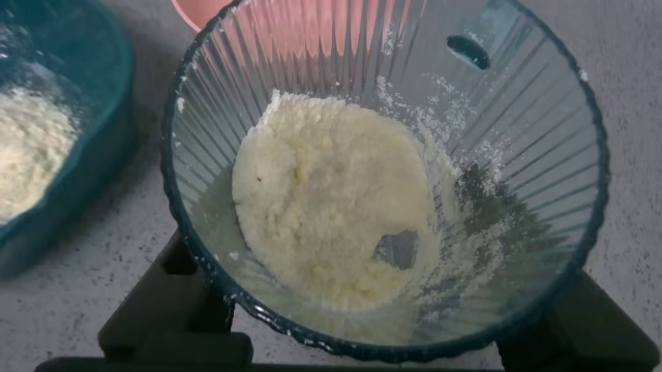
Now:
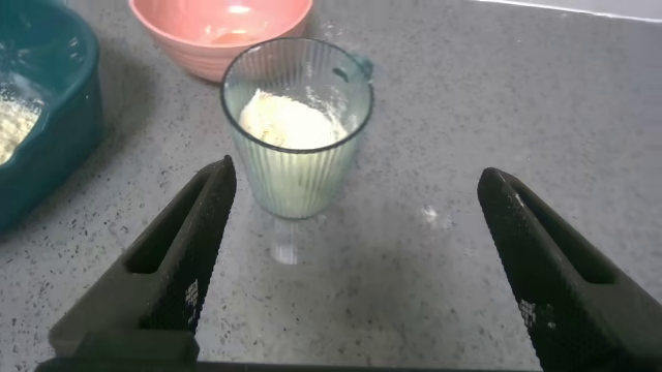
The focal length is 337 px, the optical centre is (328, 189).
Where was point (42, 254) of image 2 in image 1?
[76, 281]
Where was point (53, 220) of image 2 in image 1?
[86, 241]
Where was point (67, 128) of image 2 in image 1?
[101, 153]
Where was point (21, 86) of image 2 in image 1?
[47, 78]
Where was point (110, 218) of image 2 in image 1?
[146, 242]
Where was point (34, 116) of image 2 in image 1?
[63, 117]
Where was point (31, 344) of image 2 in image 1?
out of view
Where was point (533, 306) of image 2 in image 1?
on the gripper
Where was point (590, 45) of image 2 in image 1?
out of view
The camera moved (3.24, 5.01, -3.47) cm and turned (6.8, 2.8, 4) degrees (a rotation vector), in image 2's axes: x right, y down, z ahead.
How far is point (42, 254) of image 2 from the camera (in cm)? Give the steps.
Match in image 1: (76, 281)
Lens distortion: small
Corrected for the turn = (76, 281) rotated by (-6.8, -2.8, -4) degrees = (46, 350)
Disparity in y = 350 − 254 = 96 px
Pixels from centre = 350 − 189 = 161 px
Depth = (focal length × move down − pixels from centre × move ahead) / disparity = (337 × 5.01 − 161 × (-3.47)) / 96 = (1688.37 − (-558.67)) / 96 = 2247.04 / 96 = 23.4 cm
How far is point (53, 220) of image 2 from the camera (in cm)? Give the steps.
Match in image 1: (86, 241)
Lens distortion: small
Corrected for the turn = (86, 241) rotated by (-6.8, -2.8, -4) degrees = (58, 304)
Disparity in y = 304 − 220 = 84 px
Pixels from centre = 304 − 189 = 115 px
Depth = (focal length × move down − pixels from centre × move ahead) / disparity = (337 × 5.01 − 115 × (-3.47)) / 84 = (1688.37 − (-399.05)) / 84 = 2087.42 / 84 = 24.9 cm
